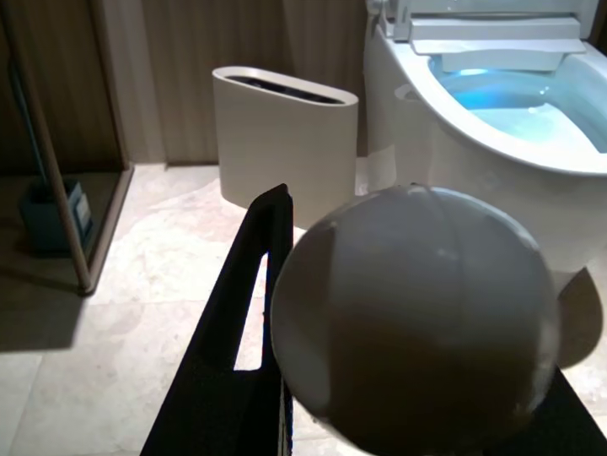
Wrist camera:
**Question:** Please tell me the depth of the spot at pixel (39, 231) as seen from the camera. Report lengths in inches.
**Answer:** About 43.1 in

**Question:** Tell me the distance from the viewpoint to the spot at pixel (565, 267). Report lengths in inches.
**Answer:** About 33.8 in

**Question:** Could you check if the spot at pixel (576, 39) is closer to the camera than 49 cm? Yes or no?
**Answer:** No

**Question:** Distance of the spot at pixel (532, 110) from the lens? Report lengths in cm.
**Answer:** About 105.5 cm

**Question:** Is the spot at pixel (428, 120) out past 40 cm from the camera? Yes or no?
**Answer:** Yes

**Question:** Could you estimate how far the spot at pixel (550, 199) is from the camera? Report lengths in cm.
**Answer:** About 71.8 cm

